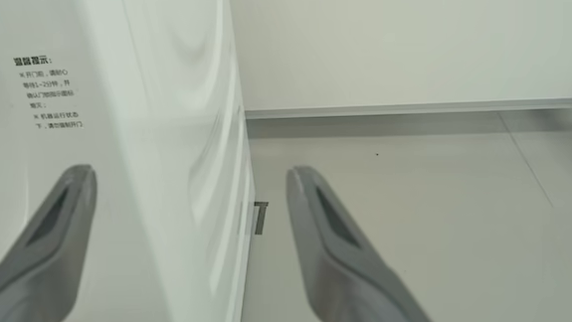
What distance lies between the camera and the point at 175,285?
1.191 feet

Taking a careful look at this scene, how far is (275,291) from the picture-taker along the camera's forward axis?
0.730 metres

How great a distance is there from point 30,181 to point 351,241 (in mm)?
256

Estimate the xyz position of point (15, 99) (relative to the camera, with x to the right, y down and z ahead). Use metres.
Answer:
(-0.153, -0.036, 0.251)

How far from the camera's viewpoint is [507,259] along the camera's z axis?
0.778 meters

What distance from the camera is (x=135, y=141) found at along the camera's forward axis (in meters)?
0.288

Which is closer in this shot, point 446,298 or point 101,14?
point 101,14

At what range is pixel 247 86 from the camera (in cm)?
96.5

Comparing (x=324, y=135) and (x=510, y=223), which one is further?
(x=324, y=135)

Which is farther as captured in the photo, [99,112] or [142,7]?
[142,7]

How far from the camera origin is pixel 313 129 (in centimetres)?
110.6

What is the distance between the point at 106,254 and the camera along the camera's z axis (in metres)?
0.321

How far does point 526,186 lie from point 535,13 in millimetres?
282

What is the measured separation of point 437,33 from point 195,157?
2.015ft

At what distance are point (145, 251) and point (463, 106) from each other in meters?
0.808

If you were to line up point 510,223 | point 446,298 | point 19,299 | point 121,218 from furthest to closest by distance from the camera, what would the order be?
point 510,223 > point 446,298 > point 121,218 > point 19,299

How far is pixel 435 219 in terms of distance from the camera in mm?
853

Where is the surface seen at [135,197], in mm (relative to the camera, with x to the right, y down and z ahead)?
(-95, 22, 294)

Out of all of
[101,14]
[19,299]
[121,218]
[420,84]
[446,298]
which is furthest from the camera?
[420,84]

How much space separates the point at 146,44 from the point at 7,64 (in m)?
0.100

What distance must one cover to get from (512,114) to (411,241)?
0.454m

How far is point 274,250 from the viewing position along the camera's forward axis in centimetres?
79.8

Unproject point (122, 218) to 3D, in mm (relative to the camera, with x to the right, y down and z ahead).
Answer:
(-106, 36, 302)
